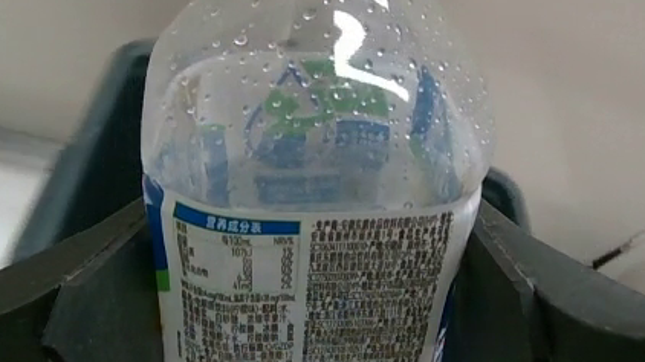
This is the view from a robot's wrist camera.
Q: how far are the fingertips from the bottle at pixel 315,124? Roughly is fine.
about 6 centimetres
